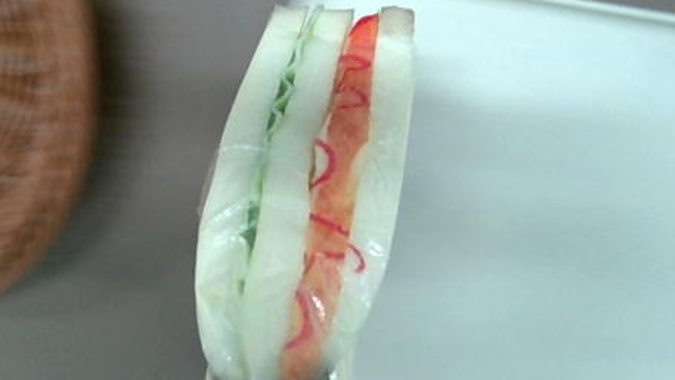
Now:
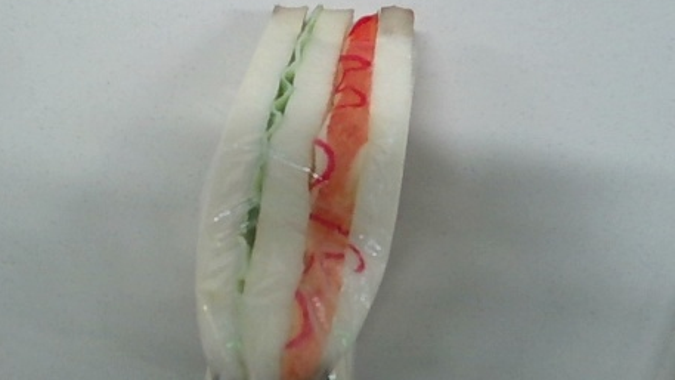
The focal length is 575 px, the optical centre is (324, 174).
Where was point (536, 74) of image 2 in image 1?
out of view
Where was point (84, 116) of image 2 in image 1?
[488, 204]
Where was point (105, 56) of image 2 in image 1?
[509, 166]
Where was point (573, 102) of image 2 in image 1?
out of view
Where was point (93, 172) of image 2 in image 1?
[488, 241]
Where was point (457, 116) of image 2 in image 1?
out of view
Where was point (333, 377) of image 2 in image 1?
on the gripper
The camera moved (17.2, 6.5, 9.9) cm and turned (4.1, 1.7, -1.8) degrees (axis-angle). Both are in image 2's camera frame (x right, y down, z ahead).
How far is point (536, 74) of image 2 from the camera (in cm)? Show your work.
Same point in image 1: out of view, so can't triangulate
Depth by eye ≈ 20.9 cm
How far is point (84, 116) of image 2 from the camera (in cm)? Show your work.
Same point in image 1: (488, 204)
Lens distortion: small
With the camera's turn undone = (488, 204) rotated by (-4.1, -1.7, 1.8) degrees = (469, 250)
Disparity in x = 469 - 84 = 385 px
Pixels from centre = 469 - 324 = 145 px
Depth = (focal length · move right - pixels from centre · move ahead) / disparity = (575 · 17.2 - 145 · 9.9) / 385 = (9890 - 1435.5) / 385 = 8454.5 / 385 = 22.0 cm
